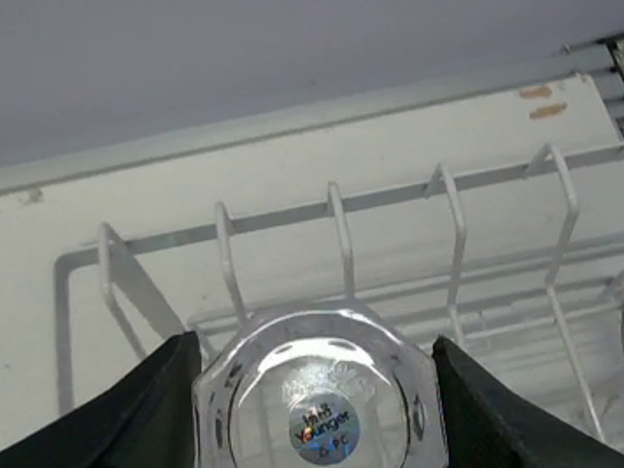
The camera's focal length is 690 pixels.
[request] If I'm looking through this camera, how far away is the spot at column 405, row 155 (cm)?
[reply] The camera is 52.8 centimetres from the spot at column 405, row 155.
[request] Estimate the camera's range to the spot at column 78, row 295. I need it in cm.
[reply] Close to 49.2 centimetres.
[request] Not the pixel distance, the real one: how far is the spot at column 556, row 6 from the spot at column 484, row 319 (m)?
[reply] roughly 0.240 metres
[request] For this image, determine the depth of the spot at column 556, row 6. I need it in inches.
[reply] I'd estimate 20.2 inches.
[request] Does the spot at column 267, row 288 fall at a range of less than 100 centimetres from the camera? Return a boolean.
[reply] True
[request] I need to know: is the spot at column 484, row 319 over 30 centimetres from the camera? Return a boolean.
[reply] True
